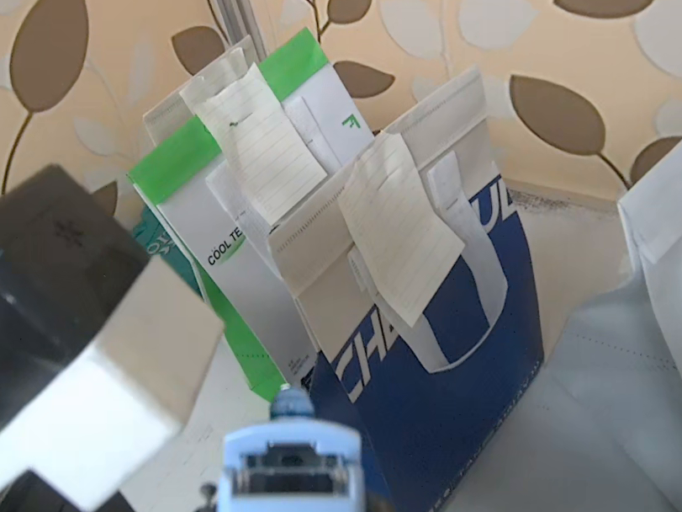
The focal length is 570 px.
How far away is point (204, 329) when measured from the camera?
4.11 inches

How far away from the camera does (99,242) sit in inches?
3.74

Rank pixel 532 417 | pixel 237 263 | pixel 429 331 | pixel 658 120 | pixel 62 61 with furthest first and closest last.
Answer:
pixel 62 61, pixel 658 120, pixel 532 417, pixel 237 263, pixel 429 331

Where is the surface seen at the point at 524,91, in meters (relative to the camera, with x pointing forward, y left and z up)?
(0.611, -0.189, 0.163)

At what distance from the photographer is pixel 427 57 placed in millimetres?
652

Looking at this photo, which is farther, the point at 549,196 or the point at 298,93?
the point at 549,196

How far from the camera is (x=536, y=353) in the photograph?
1.639 ft

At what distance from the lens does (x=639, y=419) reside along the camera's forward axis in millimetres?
439

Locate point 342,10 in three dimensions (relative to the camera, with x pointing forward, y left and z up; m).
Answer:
(0.680, 0.001, 0.282)

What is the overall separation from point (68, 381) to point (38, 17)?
2.084 feet

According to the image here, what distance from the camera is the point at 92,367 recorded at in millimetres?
82

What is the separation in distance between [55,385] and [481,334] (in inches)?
15.00

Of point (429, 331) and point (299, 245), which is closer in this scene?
point (299, 245)

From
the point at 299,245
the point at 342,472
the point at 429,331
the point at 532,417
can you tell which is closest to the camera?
the point at 342,472

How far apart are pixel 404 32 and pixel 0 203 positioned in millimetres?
622

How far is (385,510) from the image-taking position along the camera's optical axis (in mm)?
96

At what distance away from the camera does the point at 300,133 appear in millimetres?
471

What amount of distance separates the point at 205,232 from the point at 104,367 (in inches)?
13.57

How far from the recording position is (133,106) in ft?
2.29

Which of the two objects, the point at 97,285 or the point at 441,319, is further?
the point at 441,319

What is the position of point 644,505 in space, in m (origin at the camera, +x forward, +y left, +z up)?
(0.436, -0.209, -0.162)

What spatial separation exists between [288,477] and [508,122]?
621mm

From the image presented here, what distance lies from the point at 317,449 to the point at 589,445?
44.6cm
